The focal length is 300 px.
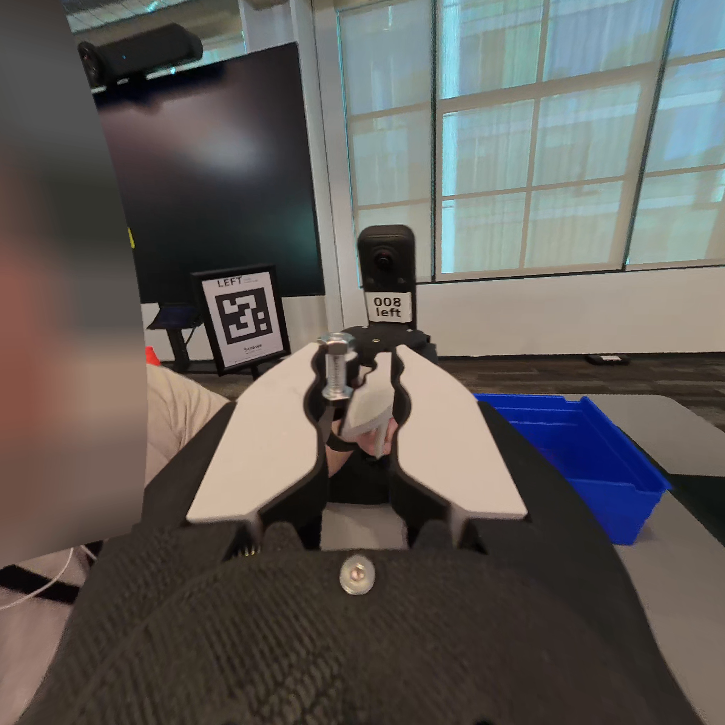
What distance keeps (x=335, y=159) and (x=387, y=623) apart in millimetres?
3135

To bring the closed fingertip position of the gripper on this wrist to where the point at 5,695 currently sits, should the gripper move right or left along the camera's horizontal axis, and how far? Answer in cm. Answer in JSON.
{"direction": "left", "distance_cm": 27.4}

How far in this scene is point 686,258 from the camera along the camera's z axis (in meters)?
2.441

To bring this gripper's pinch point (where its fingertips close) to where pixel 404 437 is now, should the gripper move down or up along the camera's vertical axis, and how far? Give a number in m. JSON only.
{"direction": "down", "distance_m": 0.026}

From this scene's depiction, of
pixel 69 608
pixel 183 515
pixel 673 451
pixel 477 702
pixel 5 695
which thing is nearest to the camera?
pixel 477 702

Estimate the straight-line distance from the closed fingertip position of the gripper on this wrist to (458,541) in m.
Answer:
0.094

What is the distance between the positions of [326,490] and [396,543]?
1.273ft

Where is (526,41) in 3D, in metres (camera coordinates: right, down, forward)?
(1.184, -2.312, 2.190)

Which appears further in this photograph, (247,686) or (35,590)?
(35,590)

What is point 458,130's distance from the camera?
2.445 metres

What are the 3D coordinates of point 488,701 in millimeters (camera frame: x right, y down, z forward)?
(16, 43, 38)

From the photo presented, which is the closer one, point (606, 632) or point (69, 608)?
point (606, 632)

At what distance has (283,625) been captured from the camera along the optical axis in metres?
0.045

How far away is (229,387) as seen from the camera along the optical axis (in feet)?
9.260

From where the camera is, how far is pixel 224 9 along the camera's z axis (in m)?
2.317

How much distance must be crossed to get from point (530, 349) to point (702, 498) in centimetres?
267.4

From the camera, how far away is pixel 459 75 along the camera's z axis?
2.328m

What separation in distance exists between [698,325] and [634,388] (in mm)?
1010

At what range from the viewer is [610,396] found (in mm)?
698

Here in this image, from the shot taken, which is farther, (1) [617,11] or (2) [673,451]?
(1) [617,11]

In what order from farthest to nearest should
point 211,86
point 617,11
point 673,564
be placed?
1. point 617,11
2. point 211,86
3. point 673,564

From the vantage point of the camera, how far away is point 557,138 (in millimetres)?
2347

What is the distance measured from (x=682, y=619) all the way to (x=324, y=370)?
44.6 centimetres

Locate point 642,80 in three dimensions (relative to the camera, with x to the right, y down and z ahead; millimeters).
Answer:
(1975, -1993, 2148)

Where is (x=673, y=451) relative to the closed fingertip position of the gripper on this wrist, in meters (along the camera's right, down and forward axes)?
(0.529, 0.156, 0.371)

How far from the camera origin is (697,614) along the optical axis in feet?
0.985

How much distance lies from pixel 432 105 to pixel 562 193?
125.6 centimetres
